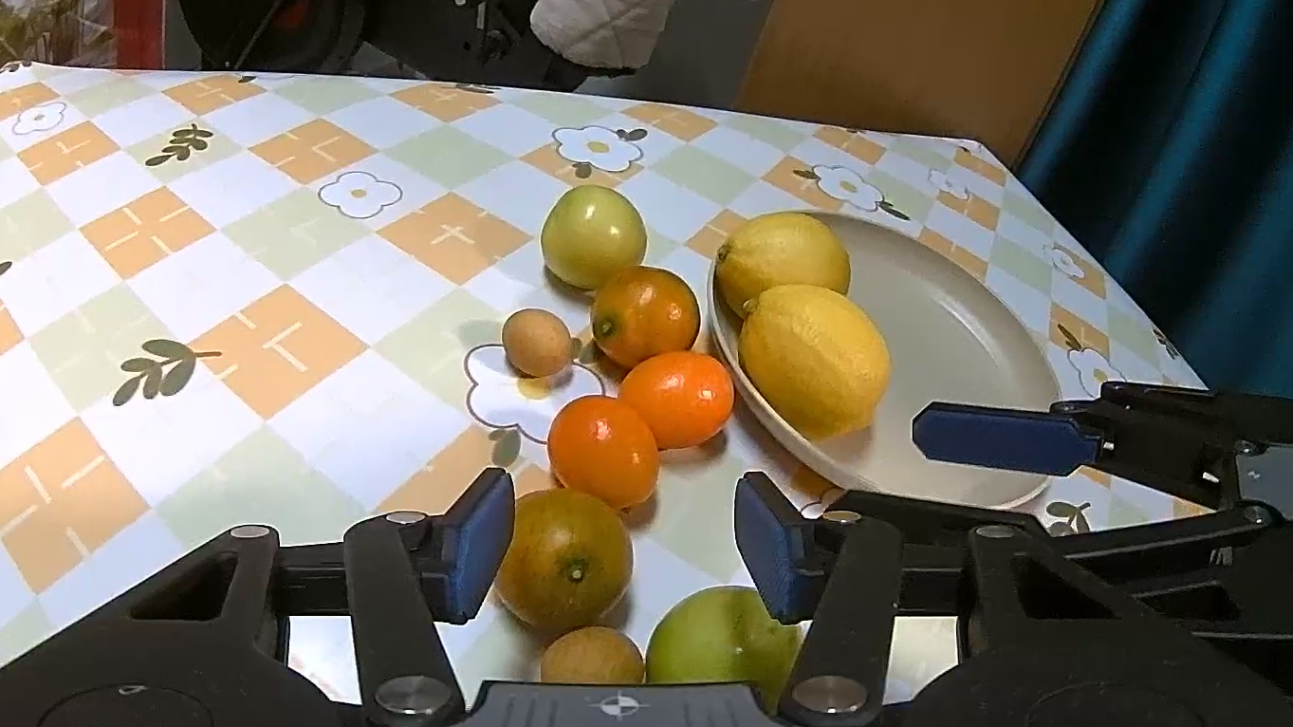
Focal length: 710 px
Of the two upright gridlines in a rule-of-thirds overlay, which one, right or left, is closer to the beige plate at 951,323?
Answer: right
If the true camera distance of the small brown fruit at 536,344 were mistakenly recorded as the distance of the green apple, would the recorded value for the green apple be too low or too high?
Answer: too high
